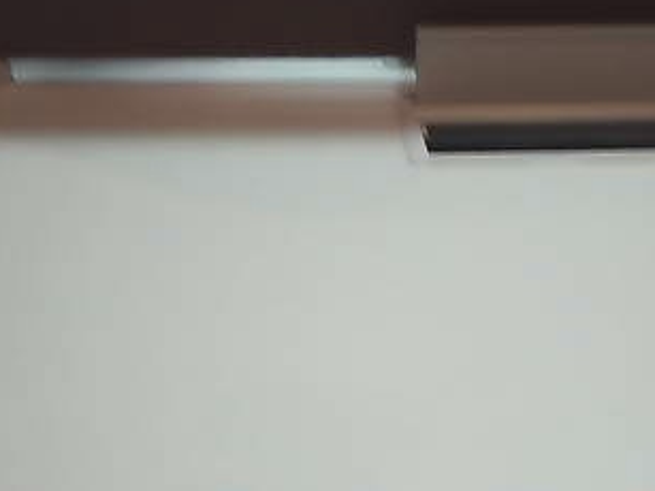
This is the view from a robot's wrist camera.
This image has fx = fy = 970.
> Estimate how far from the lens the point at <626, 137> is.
68.6cm.
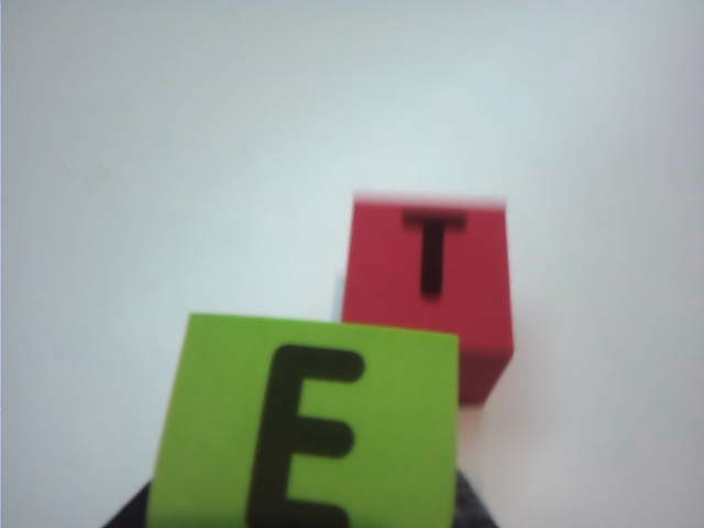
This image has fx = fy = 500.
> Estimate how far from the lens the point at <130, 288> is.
21.5cm.
